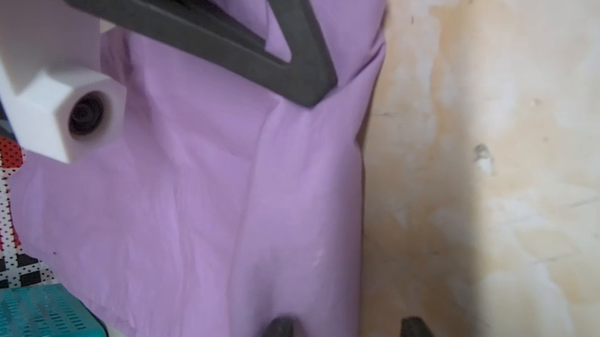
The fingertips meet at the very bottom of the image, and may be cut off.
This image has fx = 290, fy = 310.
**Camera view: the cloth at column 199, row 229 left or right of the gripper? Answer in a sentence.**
Aligning the TCP with the cloth at column 199, row 229 requires a shift to the left.

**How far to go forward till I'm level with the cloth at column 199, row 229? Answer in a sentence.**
Moving straight along its axis, the tool tip reaches the level of the cloth at column 199, row 229 after 7.2cm.

